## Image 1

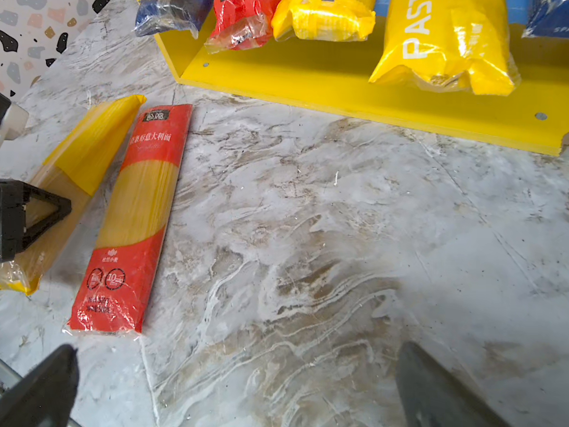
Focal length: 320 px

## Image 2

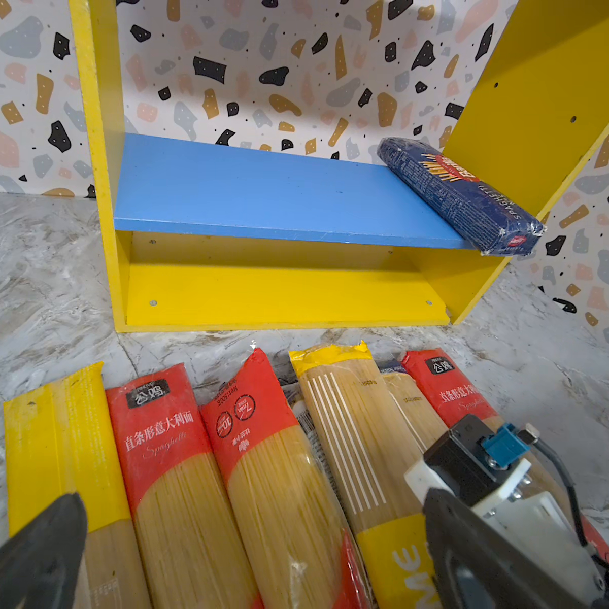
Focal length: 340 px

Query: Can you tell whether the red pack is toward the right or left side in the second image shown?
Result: left
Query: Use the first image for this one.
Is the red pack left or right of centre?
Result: left
